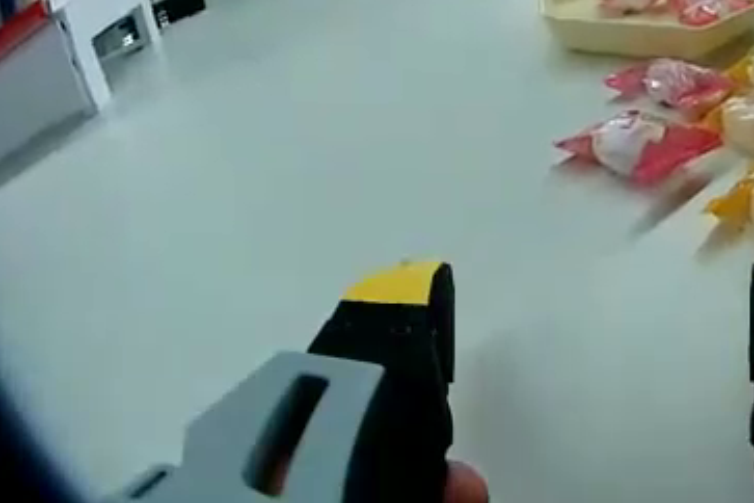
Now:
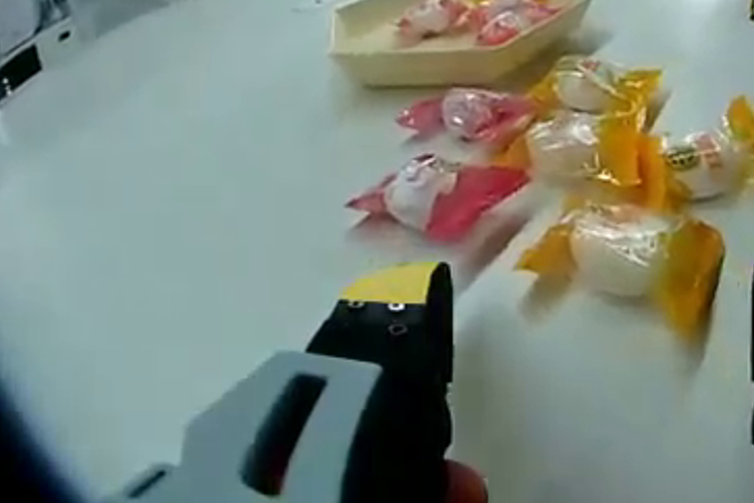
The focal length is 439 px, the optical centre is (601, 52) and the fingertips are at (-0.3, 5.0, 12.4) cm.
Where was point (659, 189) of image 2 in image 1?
out of view
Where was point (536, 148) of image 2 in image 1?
[730, 118]
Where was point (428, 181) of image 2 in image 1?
[638, 131]
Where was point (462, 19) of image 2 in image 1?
[661, 0]
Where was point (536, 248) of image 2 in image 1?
[725, 197]
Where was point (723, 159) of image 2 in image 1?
out of view
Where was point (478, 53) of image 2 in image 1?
[683, 31]
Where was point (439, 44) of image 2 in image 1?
[644, 19]
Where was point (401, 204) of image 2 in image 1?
[608, 149]
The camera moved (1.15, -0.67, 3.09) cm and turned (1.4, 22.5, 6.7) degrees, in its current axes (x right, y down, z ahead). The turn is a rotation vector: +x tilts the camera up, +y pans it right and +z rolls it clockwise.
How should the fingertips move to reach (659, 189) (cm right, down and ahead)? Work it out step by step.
Match in image 1: out of view, so can't triangulate
Estimated depth: about 16.2 cm
Right of the camera: about 2.3 cm
Down from the camera: about 5.2 cm
From the fingertips = (right, down, depth) - fingertips = (2.3, 5.2, 16.2) - (-0.3, 5.0, 12.4) = (2.6, 0.2, 3.8) cm
Between the fingers? no
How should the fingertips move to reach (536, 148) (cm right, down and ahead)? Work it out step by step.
Match in image 1: (730, 118)
Lens distortion: small
Without the rotation = (730, 118) rotated by (-1.4, -22.5, -6.7) degrees = (562, 121)
Shift in y = 121 - 148 = -27 px
Pixels from centre = 121 - 52 = 69 px
Depth = (focal length * move down - pixels from centre * move ahead) / shift = (439 * (-0.67) - 69 * 3.09) / (-27) = (-294.13 - 213.21) / (-27) = -507.34 / (-27) = 18.8 cm
Right of the camera = (x - centre x) * depth / focal length = (536 - 601) * 18.8 / 439 = -2.8 cm
Down from the camera = (y - centre y) * depth / focal length = (148 - 52) * 18.8 / 439 = 4.1 cm
From the fingertips = (right, down, depth) - fingertips = (-2.8, 4.1, 18.8) - (-0.3, 5.0, 12.4) = (-2.5, -0.9, 6.4) cm
Between the fingers? no
